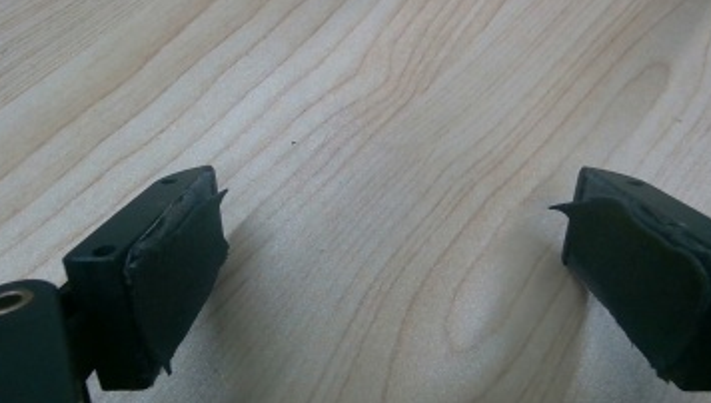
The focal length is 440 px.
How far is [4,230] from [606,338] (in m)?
0.141

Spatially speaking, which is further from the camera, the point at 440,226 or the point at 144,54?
the point at 144,54

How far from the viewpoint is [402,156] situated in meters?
0.112

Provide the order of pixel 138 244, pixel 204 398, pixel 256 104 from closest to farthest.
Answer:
pixel 138 244 → pixel 204 398 → pixel 256 104

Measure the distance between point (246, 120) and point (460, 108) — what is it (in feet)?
0.190

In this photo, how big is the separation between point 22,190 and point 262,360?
7.5cm

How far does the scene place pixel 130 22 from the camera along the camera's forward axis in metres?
0.132

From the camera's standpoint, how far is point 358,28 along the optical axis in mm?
130

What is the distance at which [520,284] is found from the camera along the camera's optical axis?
98mm

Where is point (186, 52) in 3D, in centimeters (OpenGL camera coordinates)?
(-4.9, 4.3, -12.7)

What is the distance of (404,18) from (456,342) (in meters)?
0.094

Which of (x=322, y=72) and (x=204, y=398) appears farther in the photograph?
(x=322, y=72)

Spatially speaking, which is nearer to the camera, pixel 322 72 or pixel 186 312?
pixel 186 312

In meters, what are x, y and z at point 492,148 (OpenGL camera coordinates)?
(0.036, 0.014, -0.112)

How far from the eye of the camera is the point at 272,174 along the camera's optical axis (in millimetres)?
110

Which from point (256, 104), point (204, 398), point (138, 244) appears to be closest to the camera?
point (138, 244)

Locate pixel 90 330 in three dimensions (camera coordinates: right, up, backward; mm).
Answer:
(-38, -18, -62)

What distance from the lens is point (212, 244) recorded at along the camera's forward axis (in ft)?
0.279

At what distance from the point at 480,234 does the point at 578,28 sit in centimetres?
7.6

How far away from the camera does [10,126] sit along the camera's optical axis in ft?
0.383

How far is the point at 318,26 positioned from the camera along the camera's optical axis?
130 mm

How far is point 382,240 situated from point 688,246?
5.8 cm

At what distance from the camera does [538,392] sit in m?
0.089
